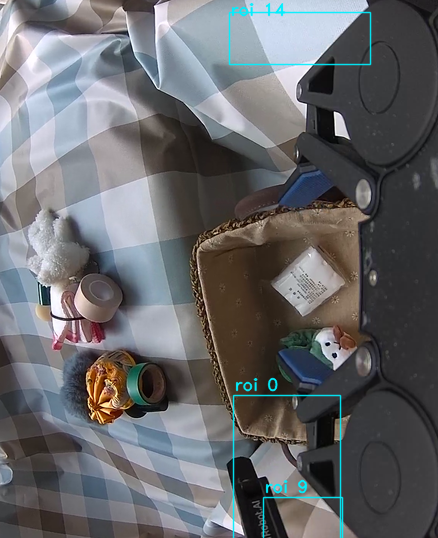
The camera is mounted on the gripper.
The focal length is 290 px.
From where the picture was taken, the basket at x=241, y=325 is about 11 inches away.
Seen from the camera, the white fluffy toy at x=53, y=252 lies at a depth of 11 inches.
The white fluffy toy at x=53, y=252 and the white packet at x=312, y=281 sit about 11 inches from each other.
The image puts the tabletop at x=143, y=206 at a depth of 10 inches.
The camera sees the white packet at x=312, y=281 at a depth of 11 inches.
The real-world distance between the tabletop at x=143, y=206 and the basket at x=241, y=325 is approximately 6 inches.
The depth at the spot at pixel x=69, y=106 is 10 inches.
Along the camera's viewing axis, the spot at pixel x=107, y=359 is 12 inches out.
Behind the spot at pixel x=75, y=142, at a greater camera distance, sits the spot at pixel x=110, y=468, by 8 inches.
